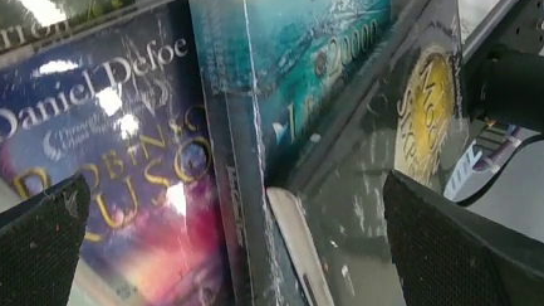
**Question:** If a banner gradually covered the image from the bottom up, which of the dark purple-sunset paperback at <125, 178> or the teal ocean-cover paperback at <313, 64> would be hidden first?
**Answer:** the dark purple-sunset paperback

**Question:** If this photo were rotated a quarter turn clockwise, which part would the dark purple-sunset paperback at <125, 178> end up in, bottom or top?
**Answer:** top

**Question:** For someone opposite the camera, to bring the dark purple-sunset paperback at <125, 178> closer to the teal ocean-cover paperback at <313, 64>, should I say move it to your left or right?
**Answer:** left

